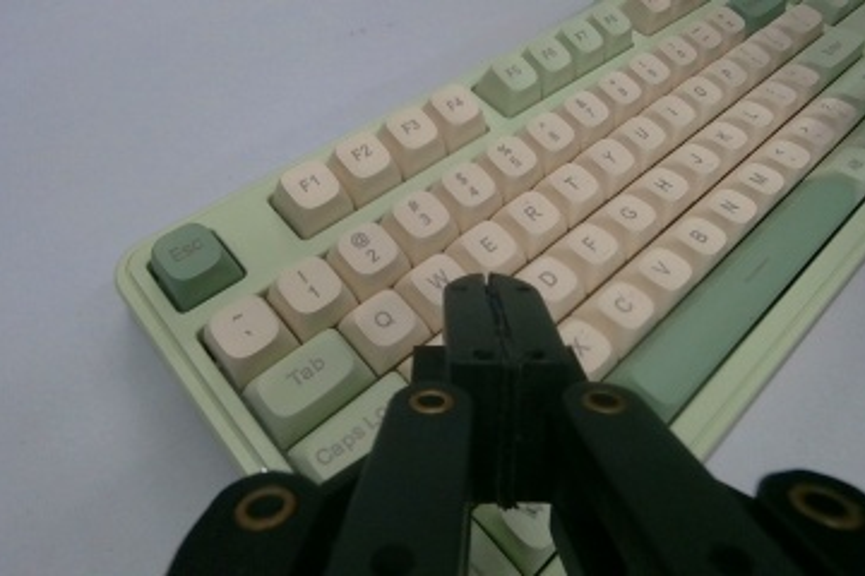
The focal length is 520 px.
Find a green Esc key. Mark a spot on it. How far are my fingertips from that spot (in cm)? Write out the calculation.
Where the fingertips would meet: pixel (474, 323), depth ≈ 11.4 cm
Green Esc key: pixel (195, 262), depth ≈ 13.3 cm
Ahead = object depth - fingertip depth = 13.3 - 11.4 = 1.9 cm
Right of the fingertips ≈ -7.0 cm
Down from the fingertips ≈ -1.4 cm
Straight-line distance = sqrt(ahead^2 + right^2 + down^2) = sqrt(1.9^2 + (-7.0)^2 + (-1.4)^2) = 7.4 cm
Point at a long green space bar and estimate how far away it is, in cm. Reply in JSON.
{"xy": [748, 277], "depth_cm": 14.9}
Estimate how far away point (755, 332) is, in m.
0.145
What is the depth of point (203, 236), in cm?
13.6
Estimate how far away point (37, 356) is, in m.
0.157
